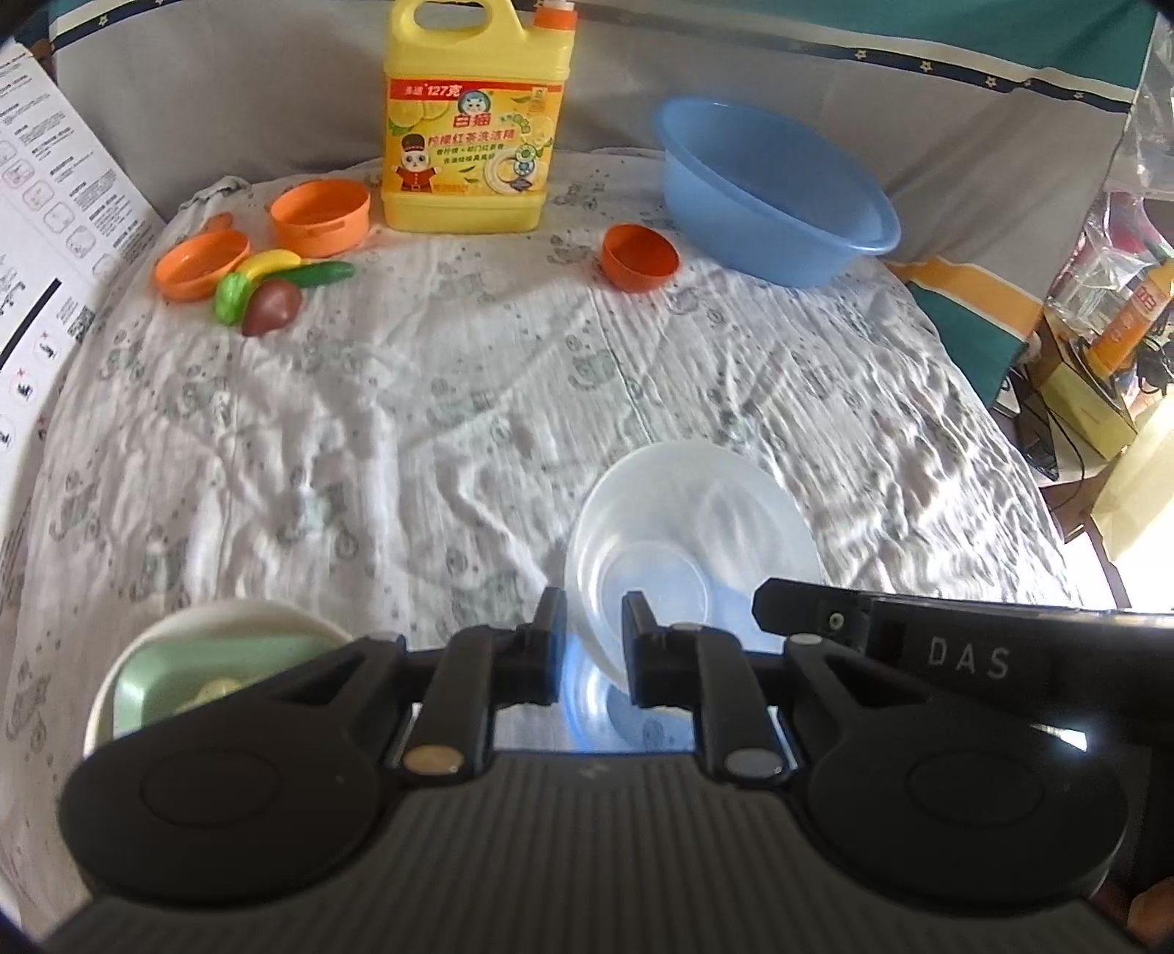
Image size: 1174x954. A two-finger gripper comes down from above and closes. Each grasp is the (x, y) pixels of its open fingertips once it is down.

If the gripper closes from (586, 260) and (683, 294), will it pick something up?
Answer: Yes

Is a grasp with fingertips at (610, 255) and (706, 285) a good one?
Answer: No

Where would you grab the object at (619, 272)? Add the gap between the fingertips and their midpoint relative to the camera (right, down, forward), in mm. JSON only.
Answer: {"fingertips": [[587, 258], [685, 287]], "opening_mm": 85, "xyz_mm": [37, -166, 434]}

